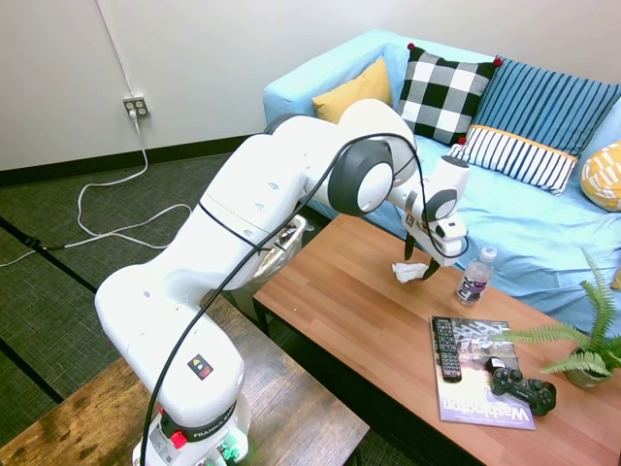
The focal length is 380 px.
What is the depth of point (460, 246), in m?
0.920
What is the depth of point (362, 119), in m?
0.557
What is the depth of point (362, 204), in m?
0.487
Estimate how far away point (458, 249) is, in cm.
92.2
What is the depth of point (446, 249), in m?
0.911
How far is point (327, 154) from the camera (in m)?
0.491
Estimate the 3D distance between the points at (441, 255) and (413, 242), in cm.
13.2
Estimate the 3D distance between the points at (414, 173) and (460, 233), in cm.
32.6
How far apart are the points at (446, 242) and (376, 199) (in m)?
0.488
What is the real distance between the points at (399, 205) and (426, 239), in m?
0.172
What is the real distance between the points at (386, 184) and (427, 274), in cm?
59.6
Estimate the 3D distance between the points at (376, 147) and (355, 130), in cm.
7.0
